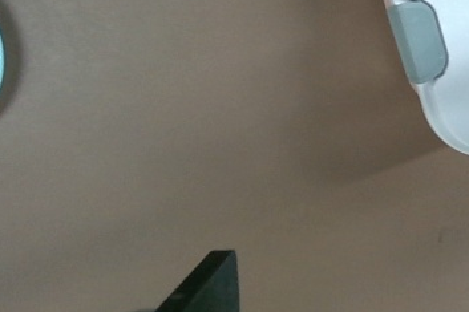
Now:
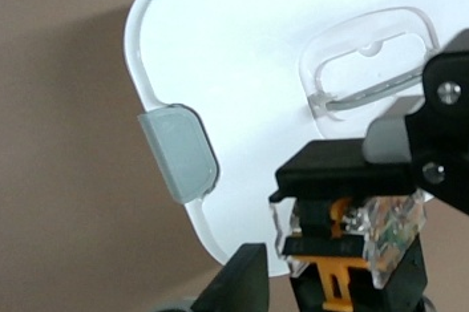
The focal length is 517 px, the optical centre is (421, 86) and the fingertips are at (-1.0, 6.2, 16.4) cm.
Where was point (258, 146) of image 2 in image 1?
out of view
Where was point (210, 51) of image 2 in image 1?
out of view
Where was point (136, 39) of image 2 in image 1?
out of view
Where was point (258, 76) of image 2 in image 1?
out of view
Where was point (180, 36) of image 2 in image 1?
out of view
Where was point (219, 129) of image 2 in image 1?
[450, 24]
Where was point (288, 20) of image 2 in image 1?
out of view
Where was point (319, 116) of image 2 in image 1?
out of view
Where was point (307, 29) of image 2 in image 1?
out of view
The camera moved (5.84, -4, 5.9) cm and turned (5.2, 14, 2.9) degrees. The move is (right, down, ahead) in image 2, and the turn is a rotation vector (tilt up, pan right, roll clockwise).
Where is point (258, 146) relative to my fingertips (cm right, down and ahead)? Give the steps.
In image 1: out of view, so can't triangulate
Depth by eye ≈ 36.4 cm
Right of the camera = (x - centre x) · depth / focal length = (258 - 421) · 36.4 / 517 = -11.5 cm
Down from the camera = (y - centre y) · depth / focal length = (146 - 86) · 36.4 / 517 = 4.2 cm
Offset = (right, down, depth) - fingertips = (-11.5, 4.2, 36.4) - (-1.0, 6.2, 16.4) = (-10.5, -2.0, 20.0) cm
If I closed now, would that point be between the fingertips? no
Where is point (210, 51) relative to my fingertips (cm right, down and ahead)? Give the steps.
In image 1: out of view, so can't triangulate
Depth by eye ≈ 34.6 cm
Right of the camera = (x - centre x) · depth / focal length = (210 - 421) · 34.6 / 517 = -14.1 cm
Down from the camera = (y - centre y) · depth / focal length = (51 - 86) · 34.6 / 517 = -2.3 cm
Offset = (right, down, depth) - fingertips = (-14.1, -2.3, 34.6) - (-1.0, 6.2, 16.4) = (-13.1, -8.5, 18.2) cm
If I closed now, would that point be between the fingertips? no
